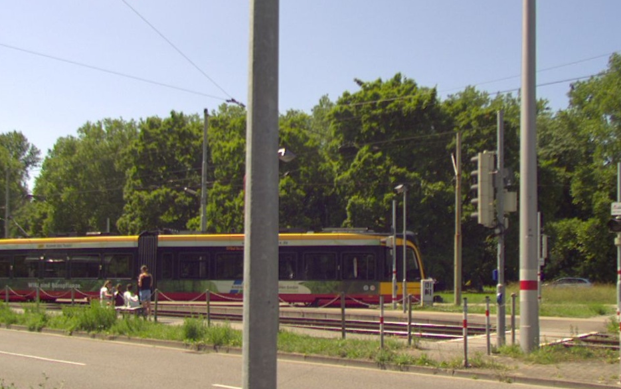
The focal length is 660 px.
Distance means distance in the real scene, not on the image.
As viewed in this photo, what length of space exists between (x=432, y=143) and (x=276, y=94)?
46.4 meters

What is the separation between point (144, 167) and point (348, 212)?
792 inches

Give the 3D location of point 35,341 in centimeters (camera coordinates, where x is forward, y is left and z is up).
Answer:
(1618, 702, -362)

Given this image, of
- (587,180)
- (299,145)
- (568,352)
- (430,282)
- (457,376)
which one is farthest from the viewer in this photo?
(587,180)

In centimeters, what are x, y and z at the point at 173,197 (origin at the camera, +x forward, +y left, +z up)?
(5503, 1152, -22)

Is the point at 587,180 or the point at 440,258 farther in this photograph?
the point at 587,180

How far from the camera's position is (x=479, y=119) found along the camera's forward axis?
161 ft

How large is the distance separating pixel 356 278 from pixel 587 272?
43281 millimetres

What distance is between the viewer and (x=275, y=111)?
3.11 metres

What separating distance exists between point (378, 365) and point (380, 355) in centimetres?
22

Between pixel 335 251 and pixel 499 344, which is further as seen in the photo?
pixel 335 251

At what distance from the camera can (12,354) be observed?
1299cm

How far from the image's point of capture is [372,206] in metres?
47.1

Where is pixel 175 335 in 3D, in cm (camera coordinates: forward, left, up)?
(1517, 318, -320)

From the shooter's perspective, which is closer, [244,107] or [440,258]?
[244,107]

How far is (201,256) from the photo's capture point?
99.7ft

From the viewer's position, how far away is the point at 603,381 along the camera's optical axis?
9456 millimetres

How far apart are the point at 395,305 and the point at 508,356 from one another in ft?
53.5

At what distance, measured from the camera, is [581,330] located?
451 inches

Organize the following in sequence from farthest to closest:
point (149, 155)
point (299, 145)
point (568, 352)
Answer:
point (149, 155) → point (299, 145) → point (568, 352)

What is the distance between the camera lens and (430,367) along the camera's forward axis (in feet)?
36.1

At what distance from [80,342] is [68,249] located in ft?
58.0

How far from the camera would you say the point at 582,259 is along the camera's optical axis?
66.6m
